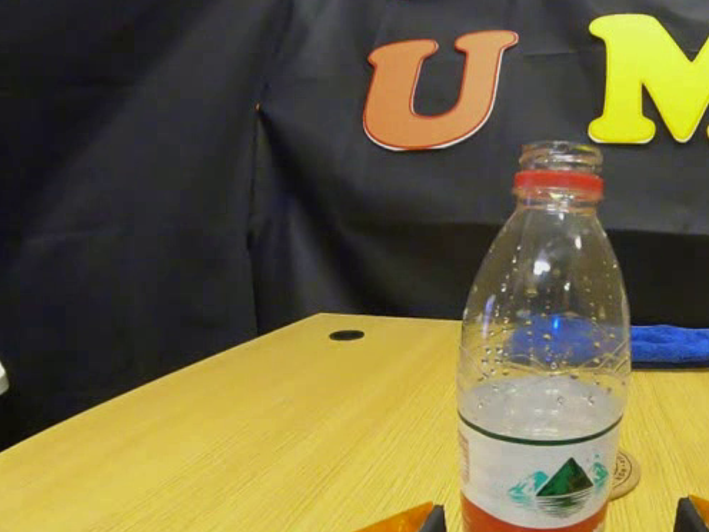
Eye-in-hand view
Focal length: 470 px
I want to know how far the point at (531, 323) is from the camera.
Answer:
Approximately 12.0 centimetres
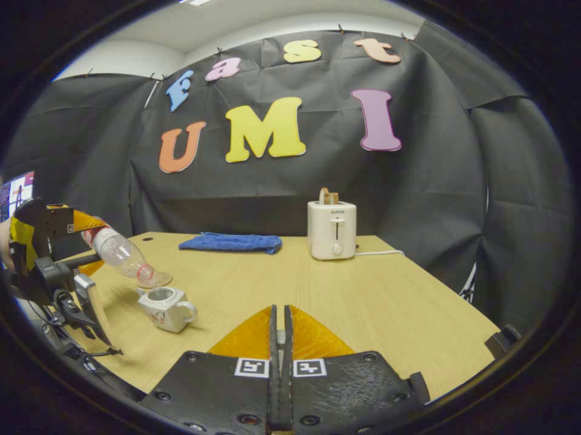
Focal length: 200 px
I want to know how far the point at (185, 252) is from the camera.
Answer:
Approximately 57.6 centimetres
